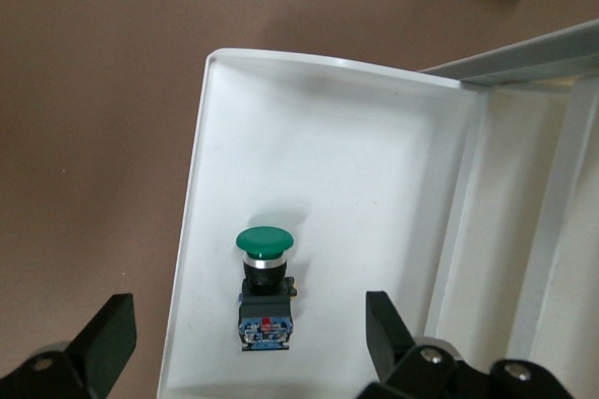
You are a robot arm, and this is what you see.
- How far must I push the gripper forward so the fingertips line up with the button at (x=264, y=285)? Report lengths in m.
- 0.09 m
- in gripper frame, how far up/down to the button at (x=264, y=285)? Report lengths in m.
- 0.04 m down
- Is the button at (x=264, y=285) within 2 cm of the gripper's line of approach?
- no
